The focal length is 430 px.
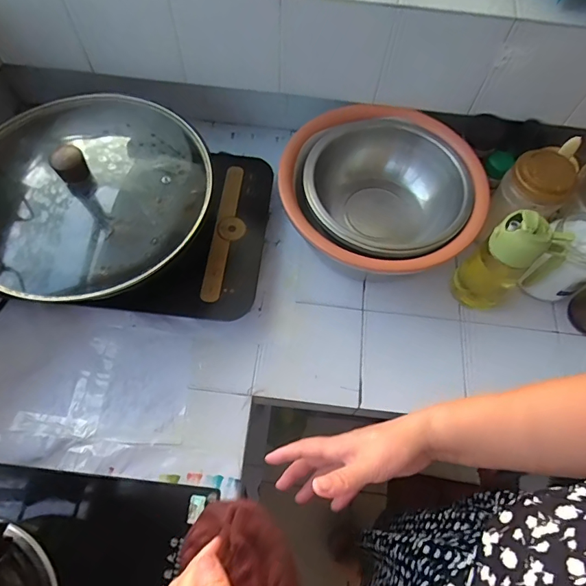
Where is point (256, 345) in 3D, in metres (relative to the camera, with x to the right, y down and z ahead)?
(-0.054, 0.078, 0.634)

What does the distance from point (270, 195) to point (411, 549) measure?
54.2cm

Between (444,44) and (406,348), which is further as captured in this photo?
(406,348)

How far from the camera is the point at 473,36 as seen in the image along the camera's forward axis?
1.803ft

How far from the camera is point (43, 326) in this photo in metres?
0.632

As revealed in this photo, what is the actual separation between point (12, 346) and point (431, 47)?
70.7 centimetres

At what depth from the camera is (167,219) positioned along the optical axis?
0.663 m

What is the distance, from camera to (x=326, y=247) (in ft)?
1.857

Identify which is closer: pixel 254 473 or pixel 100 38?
pixel 100 38

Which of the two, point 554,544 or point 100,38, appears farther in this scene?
point 100,38

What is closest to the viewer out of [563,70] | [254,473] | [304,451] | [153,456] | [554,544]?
[554,544]

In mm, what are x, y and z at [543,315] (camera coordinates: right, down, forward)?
(386, 35, 660)

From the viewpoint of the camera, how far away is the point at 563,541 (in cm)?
25.2

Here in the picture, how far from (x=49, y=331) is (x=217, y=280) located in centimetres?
25.8

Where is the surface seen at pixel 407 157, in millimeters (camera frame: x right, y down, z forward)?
(179, -213, 672)

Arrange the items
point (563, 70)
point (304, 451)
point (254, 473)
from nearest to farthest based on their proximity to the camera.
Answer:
point (304, 451) → point (563, 70) → point (254, 473)

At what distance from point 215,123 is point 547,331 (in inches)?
26.79

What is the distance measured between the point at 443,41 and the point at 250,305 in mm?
431

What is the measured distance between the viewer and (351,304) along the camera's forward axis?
0.668 metres

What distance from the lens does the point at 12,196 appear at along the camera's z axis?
58.8cm

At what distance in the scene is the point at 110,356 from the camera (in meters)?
0.614

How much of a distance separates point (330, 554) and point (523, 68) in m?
1.127

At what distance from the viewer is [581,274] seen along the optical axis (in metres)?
0.588
